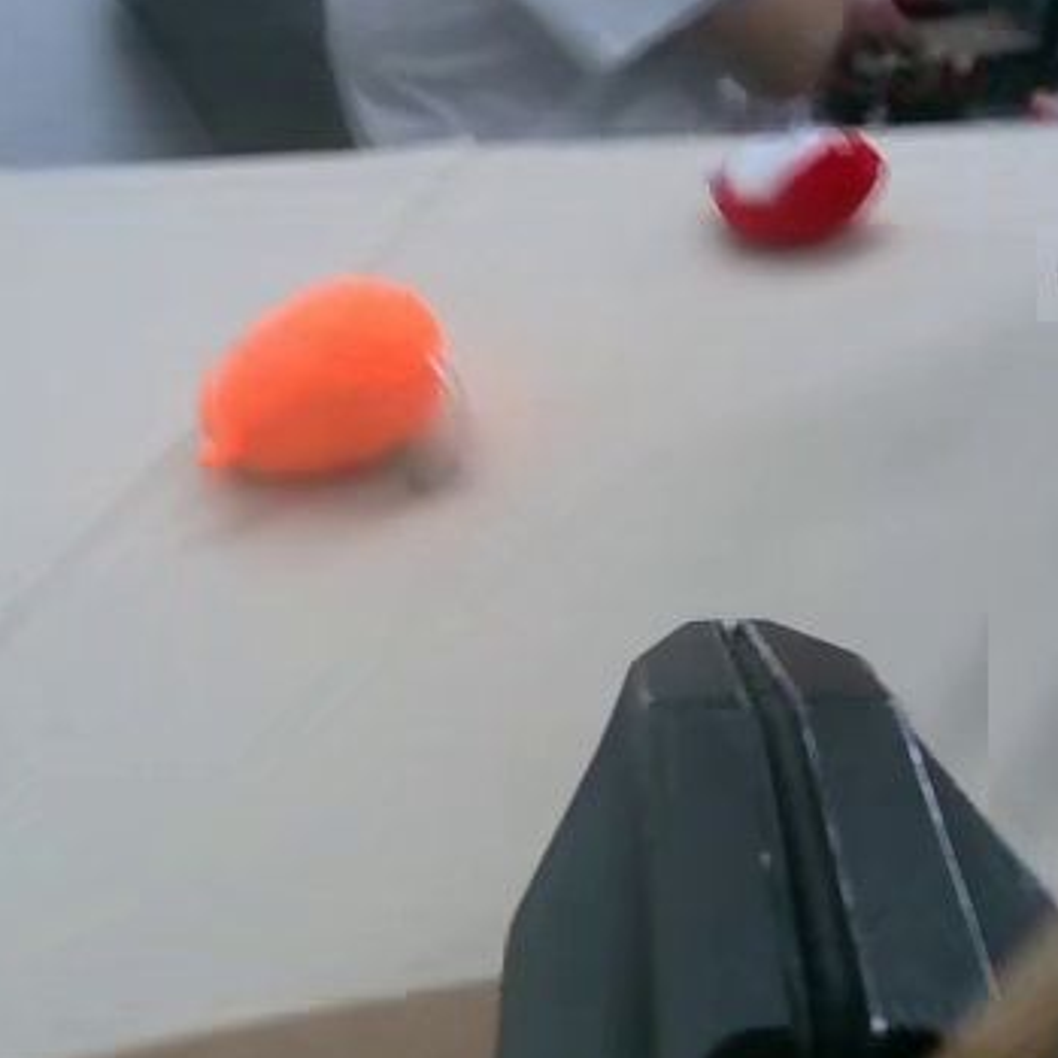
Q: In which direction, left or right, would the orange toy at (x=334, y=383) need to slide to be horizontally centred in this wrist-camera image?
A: Right
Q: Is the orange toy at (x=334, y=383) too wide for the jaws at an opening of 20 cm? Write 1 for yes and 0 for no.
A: 0
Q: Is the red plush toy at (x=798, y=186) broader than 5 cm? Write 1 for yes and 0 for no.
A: 1
